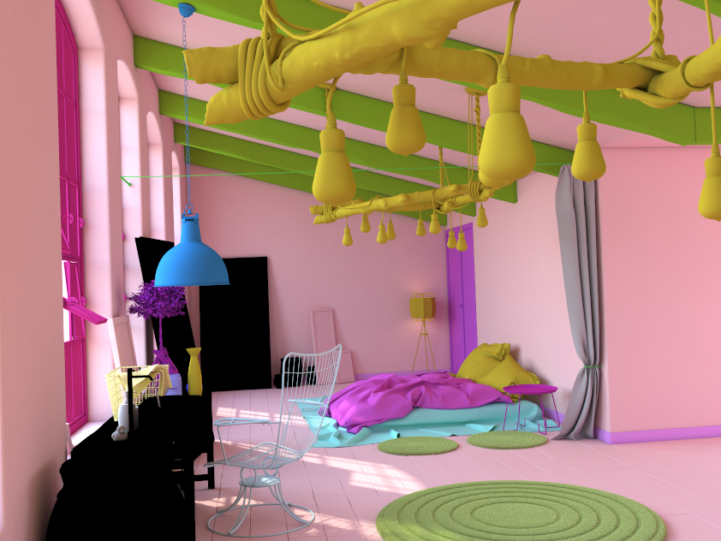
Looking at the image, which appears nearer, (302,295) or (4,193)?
(4,193)

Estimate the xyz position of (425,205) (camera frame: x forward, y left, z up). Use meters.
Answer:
(7.84, -0.67, 0.68)

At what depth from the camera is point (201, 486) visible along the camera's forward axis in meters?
6.42

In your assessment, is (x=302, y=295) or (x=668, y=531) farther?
(x=302, y=295)

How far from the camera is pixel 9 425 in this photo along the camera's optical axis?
127 inches

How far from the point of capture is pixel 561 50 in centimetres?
537

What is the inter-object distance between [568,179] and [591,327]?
1487 mm

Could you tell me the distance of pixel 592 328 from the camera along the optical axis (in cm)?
761

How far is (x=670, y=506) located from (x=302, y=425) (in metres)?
4.68

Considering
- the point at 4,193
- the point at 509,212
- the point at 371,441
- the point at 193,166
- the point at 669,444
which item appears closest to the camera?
the point at 4,193

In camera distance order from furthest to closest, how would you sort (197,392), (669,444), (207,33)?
(669,444) → (207,33) → (197,392)

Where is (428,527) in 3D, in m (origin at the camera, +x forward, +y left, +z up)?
(4.97, -0.44, -1.68)

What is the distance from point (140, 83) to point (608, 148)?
473 centimetres

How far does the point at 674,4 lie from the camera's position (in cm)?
436

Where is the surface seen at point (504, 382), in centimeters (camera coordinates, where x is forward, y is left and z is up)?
(911, -173, -134)

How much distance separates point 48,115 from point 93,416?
2543 millimetres

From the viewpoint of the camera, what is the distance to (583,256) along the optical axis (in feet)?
24.8

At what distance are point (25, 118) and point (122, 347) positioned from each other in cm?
251

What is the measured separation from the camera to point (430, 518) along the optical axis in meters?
5.15

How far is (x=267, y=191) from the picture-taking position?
1307 cm

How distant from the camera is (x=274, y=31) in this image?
73.0 inches

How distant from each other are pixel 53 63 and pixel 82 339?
2.22 meters

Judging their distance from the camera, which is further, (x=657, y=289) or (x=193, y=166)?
(x=193, y=166)
